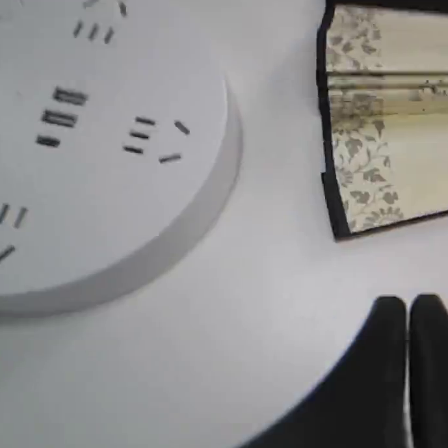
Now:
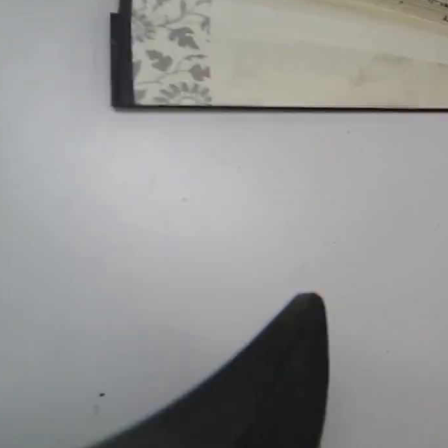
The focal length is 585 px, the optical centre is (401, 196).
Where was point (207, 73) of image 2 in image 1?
[395, 197]
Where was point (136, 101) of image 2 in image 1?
[351, 230]
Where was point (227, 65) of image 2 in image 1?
[409, 187]
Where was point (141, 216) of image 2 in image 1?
hidden
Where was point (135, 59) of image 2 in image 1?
[344, 200]
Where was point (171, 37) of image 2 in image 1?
[365, 177]
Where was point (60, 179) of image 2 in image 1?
[310, 302]
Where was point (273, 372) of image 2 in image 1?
on the gripper
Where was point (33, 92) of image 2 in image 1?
[281, 242]
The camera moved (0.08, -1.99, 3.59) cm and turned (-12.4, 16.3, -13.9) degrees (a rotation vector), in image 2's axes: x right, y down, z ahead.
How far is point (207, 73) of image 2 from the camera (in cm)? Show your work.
In image 1: (395, 197)
Lens distortion: small
Corrected for the turn = (395, 197) rotated by (12.4, -16.3, 13.9) degrees = (238, 43)
Shift in x = 238 - 207 = 31 px
Pixels from centre = 238 - 401 = -163 px
Depth = (focal length × move right - pixels from centre × move ahead) / shift = (585 × 0.08 - (-163) × 3.59) / 31 = (46.8 - (-585.17)) / 31 = 631.97 / 31 = 20.4 cm
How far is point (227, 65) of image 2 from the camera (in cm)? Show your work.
In image 1: (409, 187)
Lens distortion: small
Corrected for the turn = (409, 187) rotated by (12.4, -16.3, 13.9) degrees = (256, 37)
Shift in x = 256 - 227 = 29 px
Pixels from centre = 256 - 401 = -145 px
Depth = (focal length × move right - pixels from centre × move ahead) / shift = (585 × 0.08 - (-145) × 3.59) / 29 = (46.8 - (-520.55)) / 29 = 567.35 / 29 = 19.6 cm
